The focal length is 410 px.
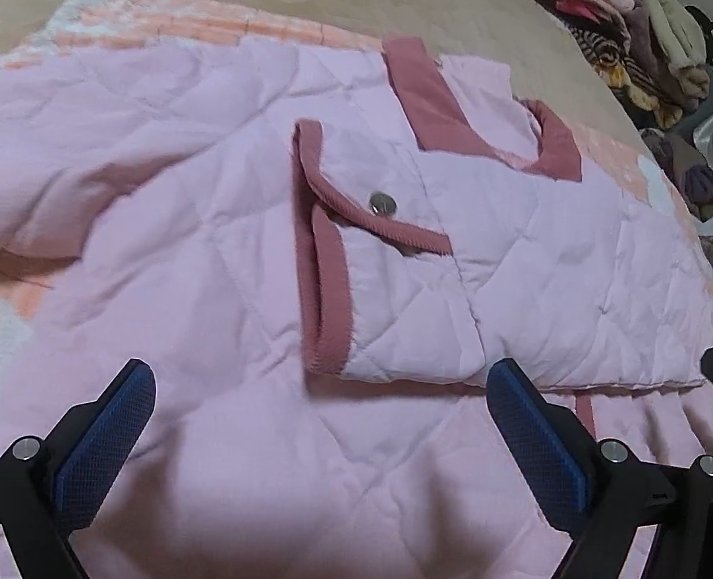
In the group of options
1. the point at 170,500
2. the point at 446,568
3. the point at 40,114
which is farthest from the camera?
the point at 40,114

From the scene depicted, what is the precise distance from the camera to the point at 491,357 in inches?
6.75

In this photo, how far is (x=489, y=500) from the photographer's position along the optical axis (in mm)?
162

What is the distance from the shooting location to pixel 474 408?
18.5cm

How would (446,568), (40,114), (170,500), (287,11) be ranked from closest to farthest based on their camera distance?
(170,500), (446,568), (40,114), (287,11)

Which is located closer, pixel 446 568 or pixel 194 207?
pixel 446 568

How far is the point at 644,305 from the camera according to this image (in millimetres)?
241

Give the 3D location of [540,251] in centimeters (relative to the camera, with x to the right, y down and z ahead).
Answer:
(10.6, -2.0, 21.6)

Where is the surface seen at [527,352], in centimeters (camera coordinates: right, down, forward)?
(8.1, 3.1, 17.7)

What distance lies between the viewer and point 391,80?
301 mm

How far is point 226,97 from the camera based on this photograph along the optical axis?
22.9cm

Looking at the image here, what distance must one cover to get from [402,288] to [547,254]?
0.344ft

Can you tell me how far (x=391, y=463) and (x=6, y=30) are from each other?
0.527m

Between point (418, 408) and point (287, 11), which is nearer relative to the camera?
point (418, 408)

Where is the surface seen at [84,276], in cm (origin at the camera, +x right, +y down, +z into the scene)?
(-11.6, -0.3, 14.6)

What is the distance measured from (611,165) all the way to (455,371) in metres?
0.511

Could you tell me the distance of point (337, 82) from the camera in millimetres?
280

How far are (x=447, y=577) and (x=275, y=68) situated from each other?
0.330 m

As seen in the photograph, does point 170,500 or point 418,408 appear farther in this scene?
point 418,408

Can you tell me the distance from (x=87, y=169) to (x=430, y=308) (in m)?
0.171

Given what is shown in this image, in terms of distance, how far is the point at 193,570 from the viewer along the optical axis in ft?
0.363

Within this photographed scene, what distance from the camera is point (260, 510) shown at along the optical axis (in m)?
0.132

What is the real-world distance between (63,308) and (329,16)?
464 mm
